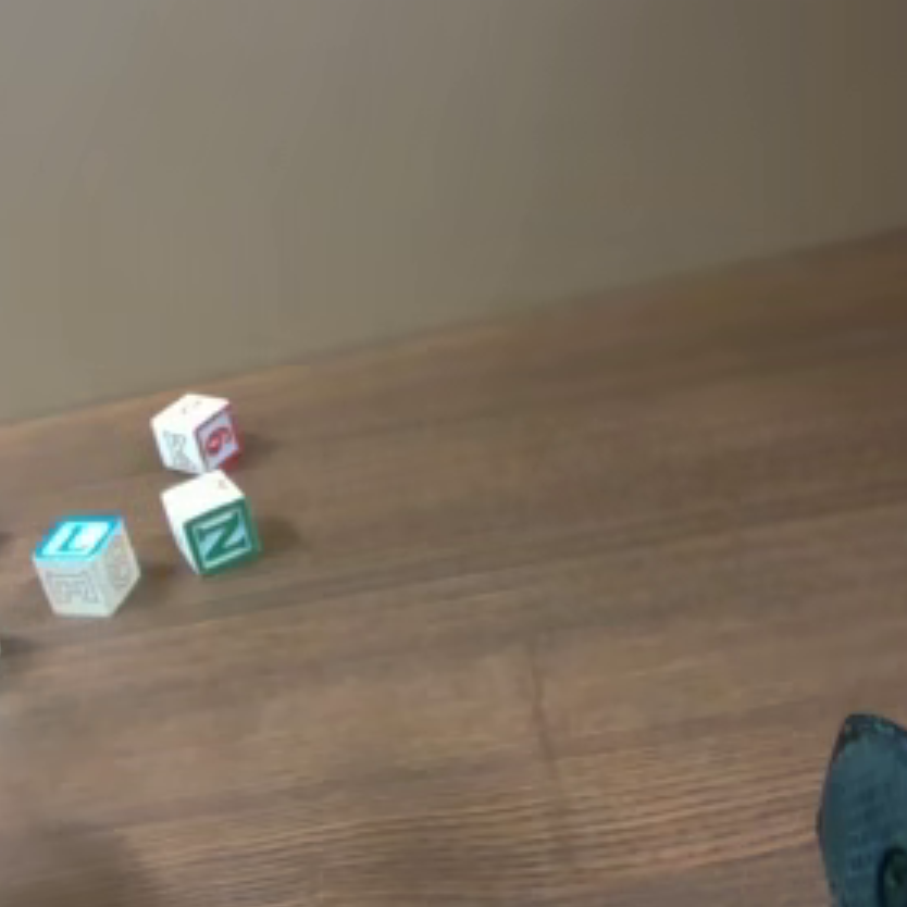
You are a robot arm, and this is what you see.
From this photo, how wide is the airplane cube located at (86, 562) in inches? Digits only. 1.5
